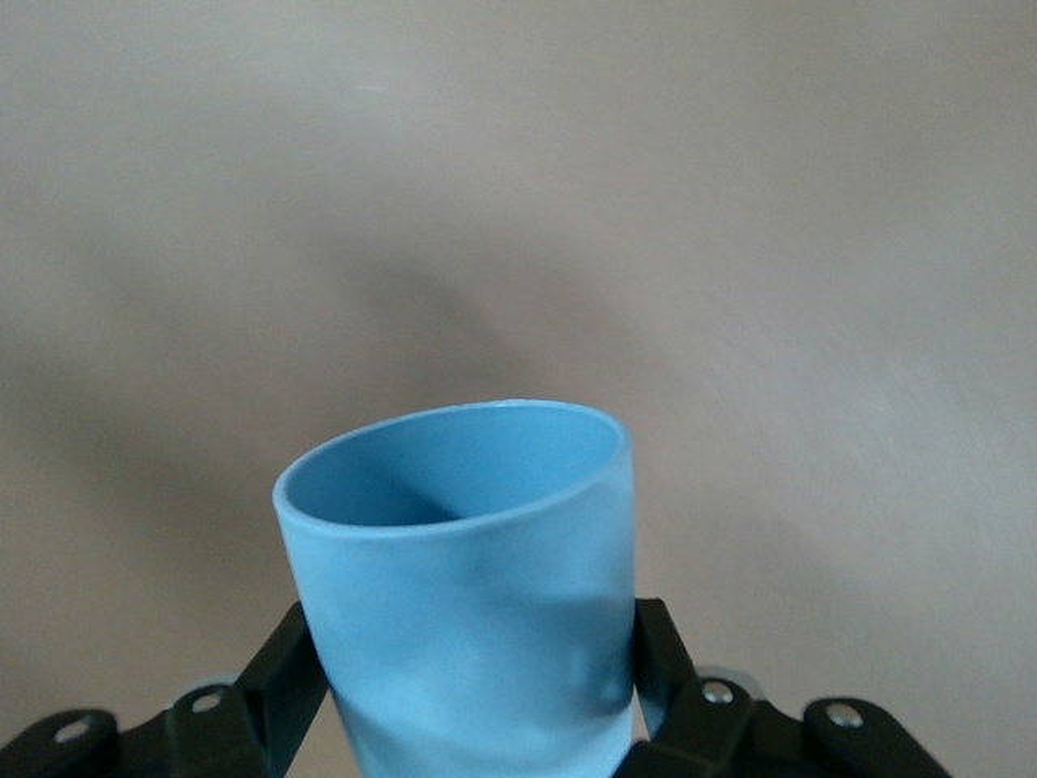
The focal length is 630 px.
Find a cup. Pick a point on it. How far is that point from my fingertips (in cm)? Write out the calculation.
Where the fingertips would meet: at (481, 620), depth ≈ 16.4 cm
Cup: at (459, 538), depth ≈ 10.2 cm
Forward = object depth - fingertip depth = 10.2 - 16.4 = -6.2 cm
Right of the fingertips ≈ 0.0 cm
Down from the fingertips ≈ -3.6 cm
Straight-line distance = √(forward² + right² + down²) = √((-6.2)² + 0.0² + (-3.6)²) = 7.2 cm
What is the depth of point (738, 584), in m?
0.309
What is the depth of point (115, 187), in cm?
35.9
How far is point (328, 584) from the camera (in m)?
0.111
